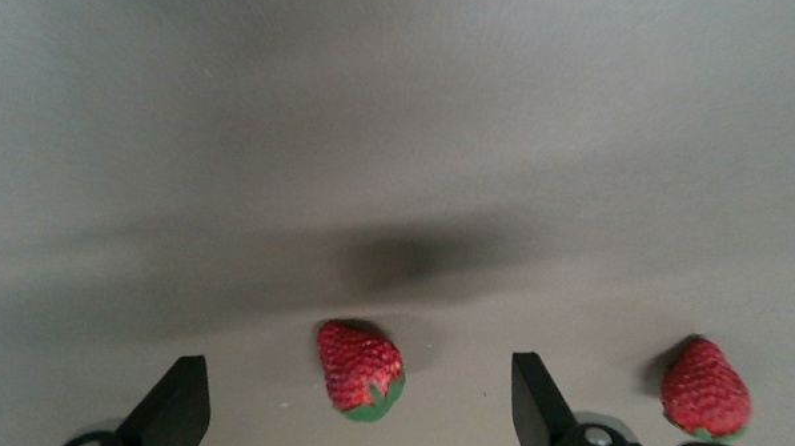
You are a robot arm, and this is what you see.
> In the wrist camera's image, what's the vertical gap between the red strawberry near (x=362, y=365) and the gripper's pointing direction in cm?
1.3 cm down.
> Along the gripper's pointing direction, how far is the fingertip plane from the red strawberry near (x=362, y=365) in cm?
2.3 cm.
